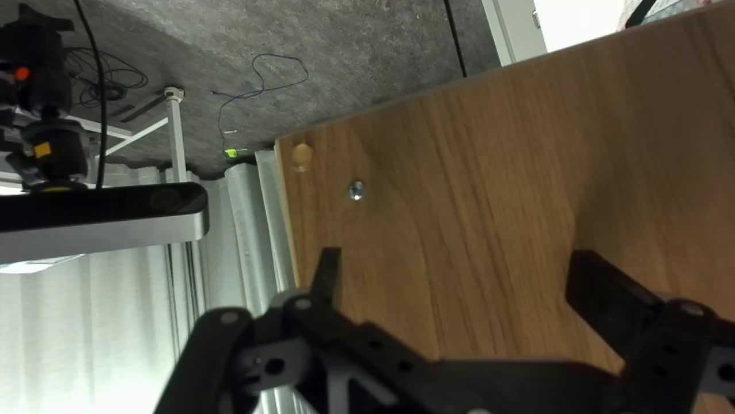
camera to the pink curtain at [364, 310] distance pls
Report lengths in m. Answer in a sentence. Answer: I can't see the pink curtain here.
